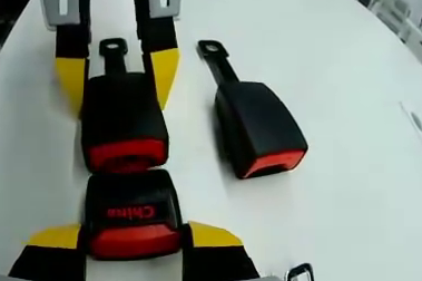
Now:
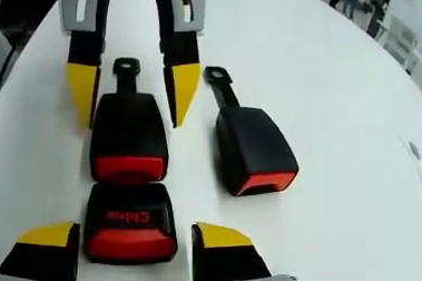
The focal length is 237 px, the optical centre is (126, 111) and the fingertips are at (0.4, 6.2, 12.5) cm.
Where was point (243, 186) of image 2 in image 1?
[250, 169]
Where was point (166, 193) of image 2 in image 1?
[169, 180]
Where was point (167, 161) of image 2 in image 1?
[167, 142]
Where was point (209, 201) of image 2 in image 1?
[215, 185]
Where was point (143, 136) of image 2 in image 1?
[138, 118]
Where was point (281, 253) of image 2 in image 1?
[292, 237]
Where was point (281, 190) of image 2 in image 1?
[290, 169]
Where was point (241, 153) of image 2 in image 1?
[244, 132]
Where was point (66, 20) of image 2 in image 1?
[49, 15]
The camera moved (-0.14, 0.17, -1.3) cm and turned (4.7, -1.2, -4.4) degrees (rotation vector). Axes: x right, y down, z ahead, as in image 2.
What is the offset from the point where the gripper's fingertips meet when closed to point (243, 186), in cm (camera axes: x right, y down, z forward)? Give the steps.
In image 1: (250, 169)
Lens distortion: too large to triangulate
Depth ≈ 14.0 cm
Right of the camera ≈ 7.9 cm
Down from the camera ≈ 5.1 cm
From the fingertips = (right, down, depth) − fingertips = (7.9, 5.1, 14.0) − (0.4, 6.2, 12.5) = (7.5, -1.1, 1.5) cm
Between the fingers? no
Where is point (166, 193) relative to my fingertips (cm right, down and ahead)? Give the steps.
In image 1: (169, 180)
Lens distortion: too large to triangulate
Depth ≈ 13.2 cm
Right of the camera ≈ 2.4 cm
Down from the camera ≈ 4.8 cm
From the fingertips = (right, down, depth) − fingertips = (2.4, 4.8, 13.2) − (0.4, 6.2, 12.5) = (2.0, -1.4, 0.7) cm
Between the fingers? maybe
